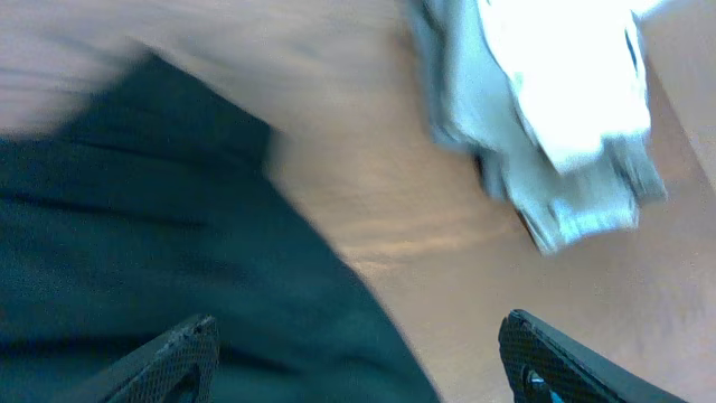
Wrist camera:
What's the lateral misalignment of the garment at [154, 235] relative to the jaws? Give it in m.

Left 0.163 m

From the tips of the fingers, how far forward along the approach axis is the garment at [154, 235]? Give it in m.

0.174 m

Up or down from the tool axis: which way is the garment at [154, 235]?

Down

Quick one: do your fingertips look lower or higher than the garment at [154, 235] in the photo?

Lower

